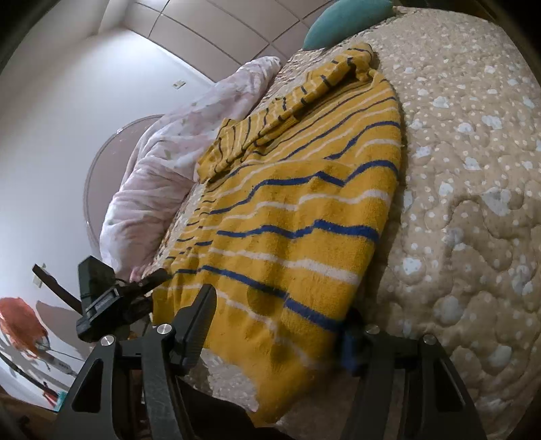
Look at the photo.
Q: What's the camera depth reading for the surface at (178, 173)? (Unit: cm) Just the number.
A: 71.4
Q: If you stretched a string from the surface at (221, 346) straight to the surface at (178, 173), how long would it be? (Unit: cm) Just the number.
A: 71.0
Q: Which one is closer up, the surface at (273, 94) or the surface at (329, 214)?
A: surface at (329, 214)
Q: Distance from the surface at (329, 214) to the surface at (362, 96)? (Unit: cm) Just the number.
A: 16.3
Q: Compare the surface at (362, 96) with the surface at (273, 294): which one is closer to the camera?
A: surface at (273, 294)
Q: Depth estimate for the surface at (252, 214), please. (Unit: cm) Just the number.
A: 17.8
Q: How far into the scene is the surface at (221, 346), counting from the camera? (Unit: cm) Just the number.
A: 13.3
